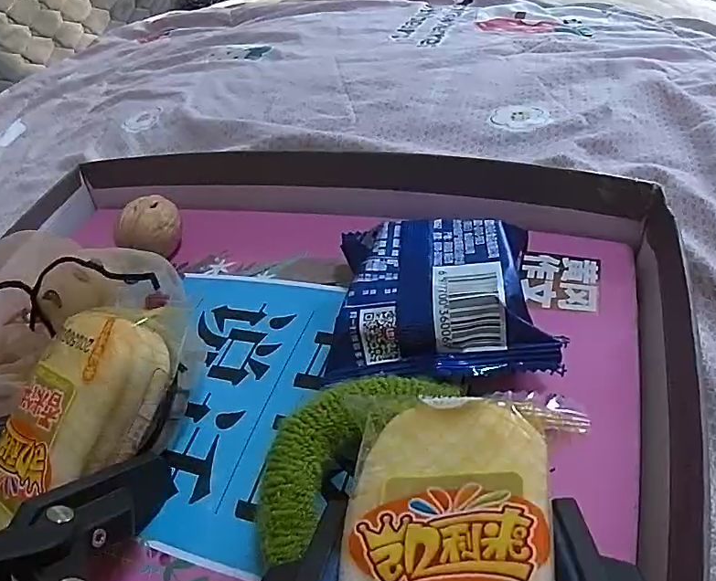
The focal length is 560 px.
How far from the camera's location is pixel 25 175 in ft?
1.252

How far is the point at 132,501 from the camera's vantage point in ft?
0.438

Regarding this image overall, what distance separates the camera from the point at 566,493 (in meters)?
0.137

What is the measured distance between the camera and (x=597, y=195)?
0.211 metres

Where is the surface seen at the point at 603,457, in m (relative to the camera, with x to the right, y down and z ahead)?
(0.069, 0.047, 0.143)

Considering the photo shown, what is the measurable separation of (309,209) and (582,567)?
20.7cm

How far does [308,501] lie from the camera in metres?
0.130

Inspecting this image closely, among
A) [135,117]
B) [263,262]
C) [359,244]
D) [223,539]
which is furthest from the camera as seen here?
[135,117]

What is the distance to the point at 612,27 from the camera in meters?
0.488

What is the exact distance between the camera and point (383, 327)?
16.8cm

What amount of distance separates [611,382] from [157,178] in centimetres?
24.1

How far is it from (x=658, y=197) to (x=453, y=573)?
0.172 meters

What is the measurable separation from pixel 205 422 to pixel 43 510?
0.071 metres

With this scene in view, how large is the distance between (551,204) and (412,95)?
161mm

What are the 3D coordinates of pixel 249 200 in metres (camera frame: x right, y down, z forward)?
(-0.054, -0.044, 0.270)

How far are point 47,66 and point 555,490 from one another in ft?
3.038

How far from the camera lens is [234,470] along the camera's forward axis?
6.37 inches

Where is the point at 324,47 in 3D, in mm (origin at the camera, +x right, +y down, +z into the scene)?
(-37, -218, 473)

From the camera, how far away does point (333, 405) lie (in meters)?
0.150

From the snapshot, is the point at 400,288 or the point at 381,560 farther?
the point at 400,288

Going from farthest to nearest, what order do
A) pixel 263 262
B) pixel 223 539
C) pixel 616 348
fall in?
pixel 263 262, pixel 616 348, pixel 223 539

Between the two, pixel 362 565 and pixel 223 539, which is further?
pixel 223 539

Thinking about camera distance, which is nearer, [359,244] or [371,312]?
[371,312]
